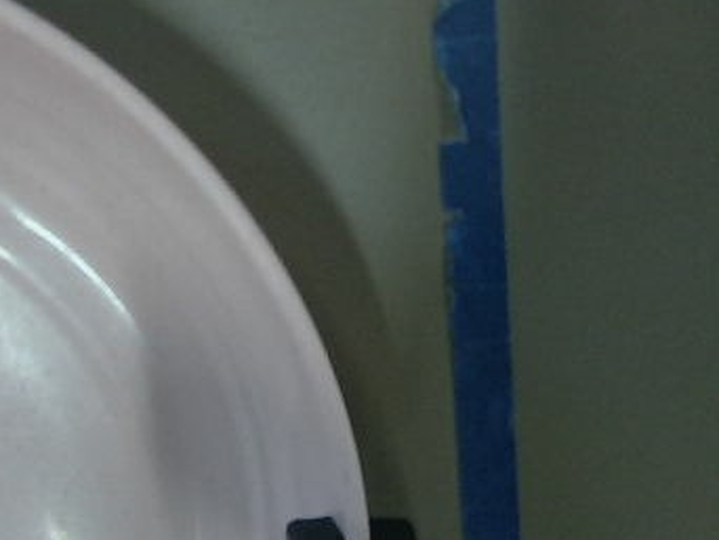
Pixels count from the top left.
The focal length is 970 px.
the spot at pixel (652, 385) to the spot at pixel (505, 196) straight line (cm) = 4.3
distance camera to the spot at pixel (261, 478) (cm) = 16.5
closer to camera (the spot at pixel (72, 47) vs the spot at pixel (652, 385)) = spot at pixel (72, 47)
